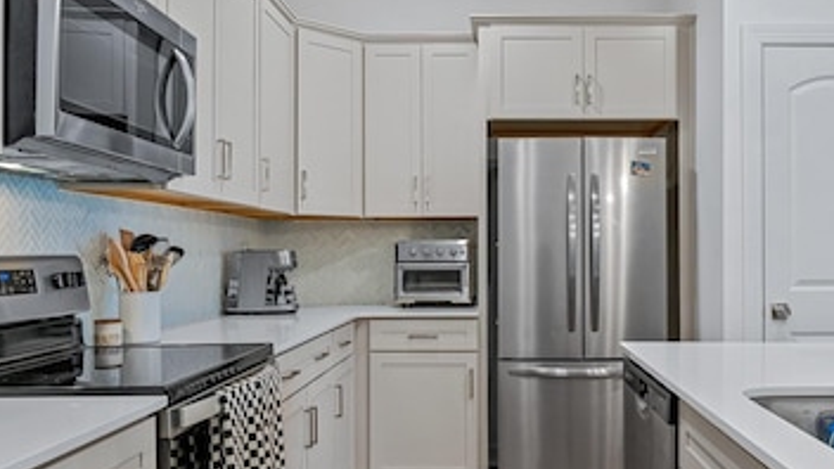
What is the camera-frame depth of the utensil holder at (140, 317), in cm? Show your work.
Edge pixels: (140, 291), (140, 344)
Real size parallel to the image plane ≈ 16.4 cm
Apparent size = 344 - 291 = 53 px
Focal length ≈ 830 px
Depth = focal length × real size / apparent size = 830 × 16.4 / 53 = 256.8 cm
